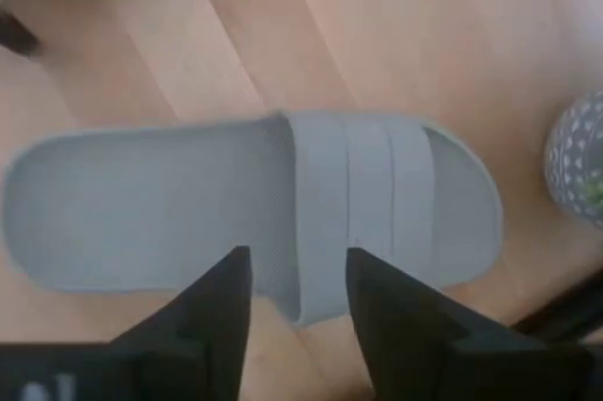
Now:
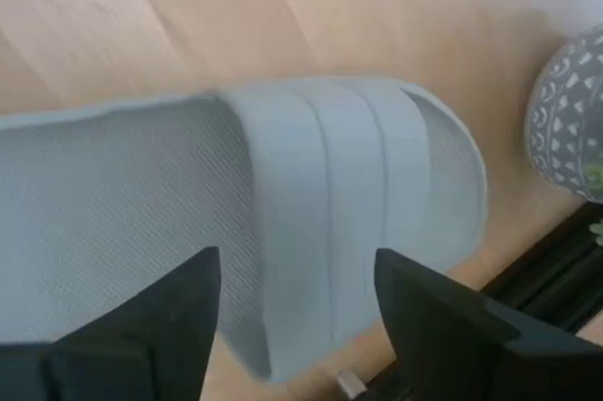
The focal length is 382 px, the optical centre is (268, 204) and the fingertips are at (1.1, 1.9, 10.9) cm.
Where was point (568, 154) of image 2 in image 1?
[579, 186]
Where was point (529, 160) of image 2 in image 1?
[552, 198]
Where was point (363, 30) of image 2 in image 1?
[394, 80]
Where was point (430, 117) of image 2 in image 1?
[443, 148]
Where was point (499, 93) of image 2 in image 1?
[516, 136]
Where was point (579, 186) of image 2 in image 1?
[595, 216]
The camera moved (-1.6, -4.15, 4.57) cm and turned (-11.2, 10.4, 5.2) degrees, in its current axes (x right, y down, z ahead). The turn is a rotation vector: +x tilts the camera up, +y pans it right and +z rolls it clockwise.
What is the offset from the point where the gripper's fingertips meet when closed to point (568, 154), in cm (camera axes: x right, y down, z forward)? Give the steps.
Same point in image 1: (579, 186)
Lens distortion: small
Without the rotation = (579, 186) rotated by (11.2, -10.4, -5.2) degrees = (480, 93)
Shift in x = 480 - 568 = -88 px
Pixels from centre = 480 - 268 = 212 px
Depth = (focal length * move right - pixels from centre * move ahead) / shift = (382 * (-1.6) - 212 * 4.57) / (-88) = (-611.2 - 968.84) / (-88) = -1580.04 / (-88) = 18.0 cm
Right of the camera ~ 14.4 cm
Down from the camera ~ -2.4 cm
Offset = (right, down, depth) - fingertips = (14.4, -2.4, 18.0) - (1.1, 1.9, 10.9) = (13.3, -4.3, 7.1) cm
Between the fingers? no
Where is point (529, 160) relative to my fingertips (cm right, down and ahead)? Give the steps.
Same point in image 1: (552, 198)
Lens distortion: small
Without the rotation = (552, 198) rotated by (11.2, -10.4, -5.2) degrees = (457, 106)
Shift in x = 457 - 529 = -72 px
Pixels from centre = 457 - 268 = 189 px
Depth = (focal length * move right - pixels from centre * move ahead) / shift = (382 * (-1.6) - 189 * 4.57) / (-72) = (-611.2 - 863.73) / (-72) = -1474.93 / (-72) = 20.5 cm
Right of the camera = (x - centre x) * depth / focal length = (529 - 268) * 20.5 / 382 = 14.0 cm
Down from the camera = (y - centre y) * depth / focal length = (160 - 204) * 20.5 / 382 = -2.4 cm
Offset = (right, down, depth) - fingertips = (14.0, -2.4, 20.5) - (1.1, 1.9, 10.9) = (12.9, -4.3, 9.6) cm
Between the fingers? no
